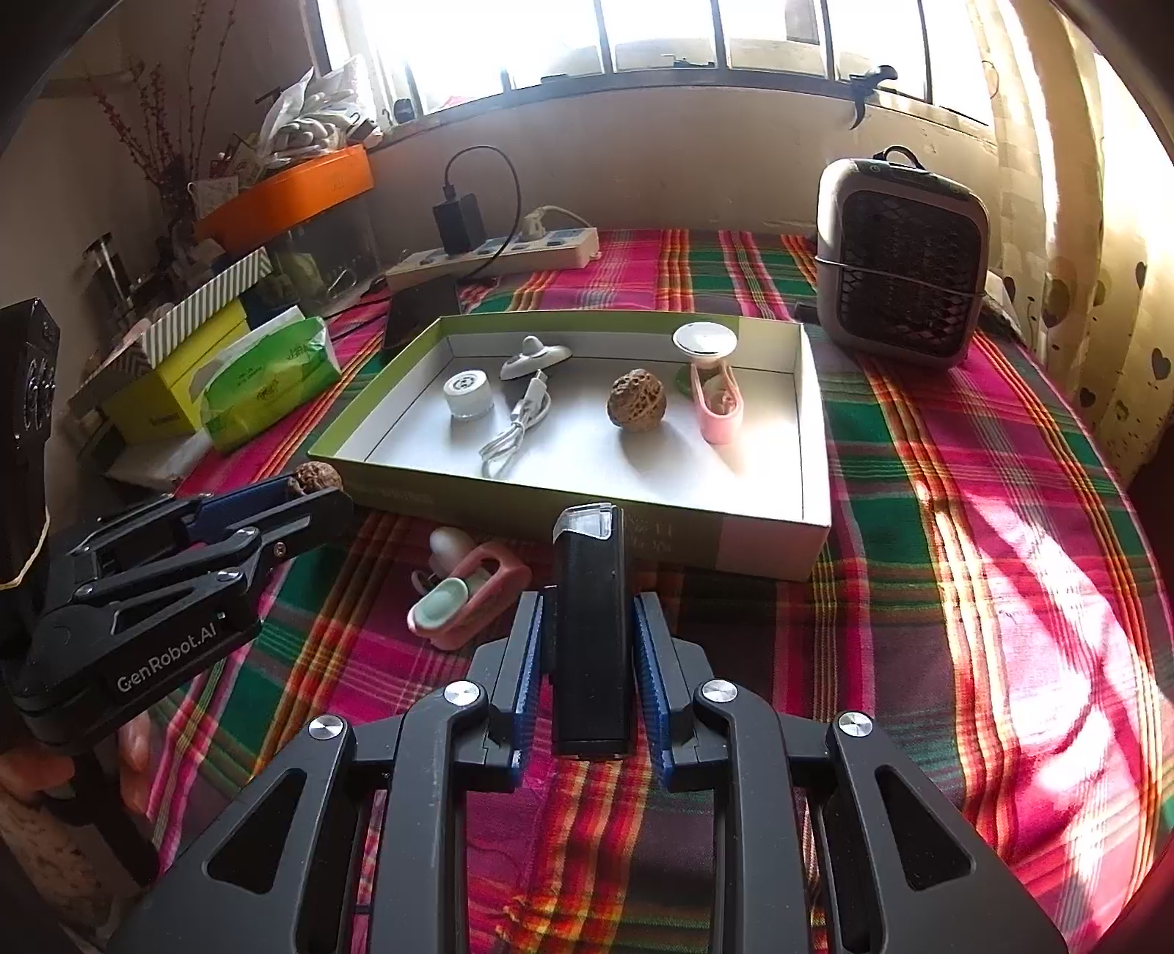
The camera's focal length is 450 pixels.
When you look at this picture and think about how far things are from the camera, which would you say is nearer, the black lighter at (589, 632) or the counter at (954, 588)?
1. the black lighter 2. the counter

1

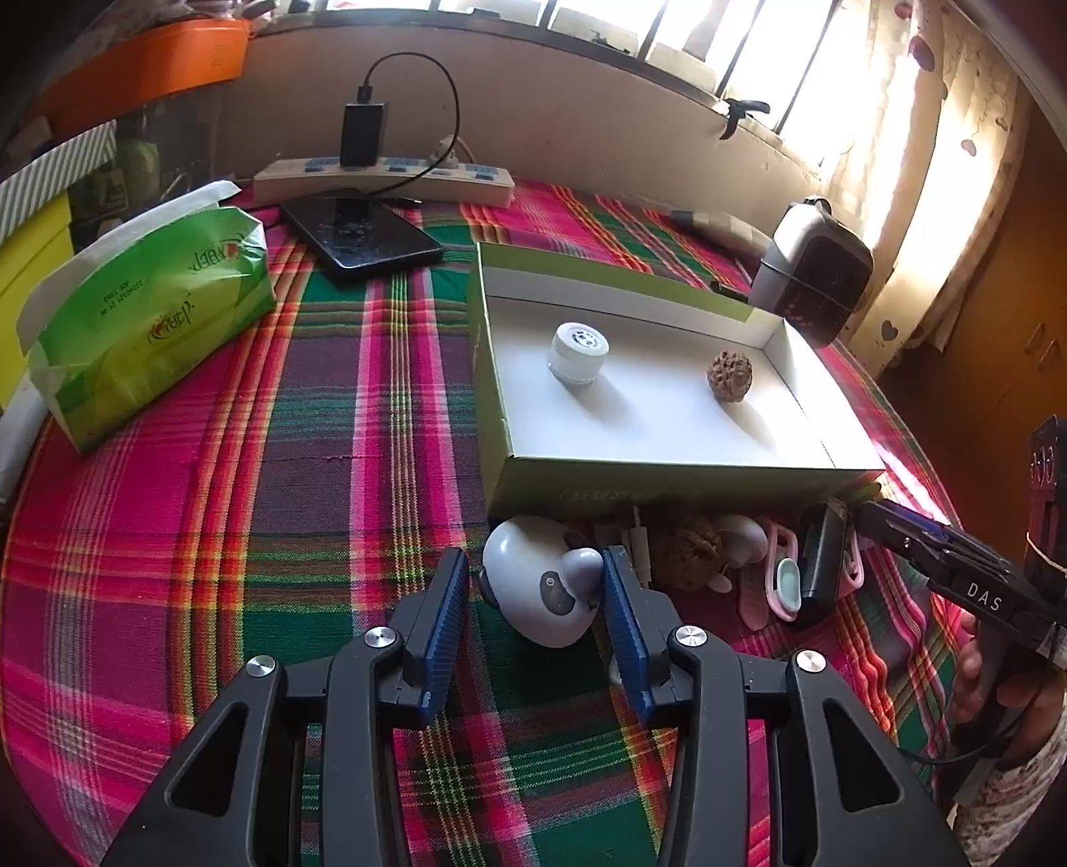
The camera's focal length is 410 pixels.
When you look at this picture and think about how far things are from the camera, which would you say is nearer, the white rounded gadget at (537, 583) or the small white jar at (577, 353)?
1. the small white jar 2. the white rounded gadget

2

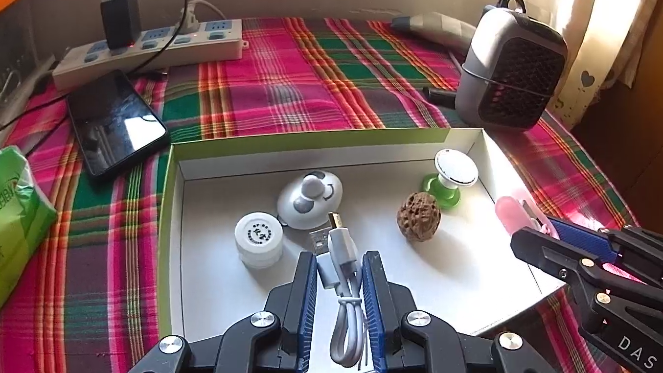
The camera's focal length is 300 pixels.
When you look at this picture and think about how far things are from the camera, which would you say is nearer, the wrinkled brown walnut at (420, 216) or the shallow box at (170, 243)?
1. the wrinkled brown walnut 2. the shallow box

2

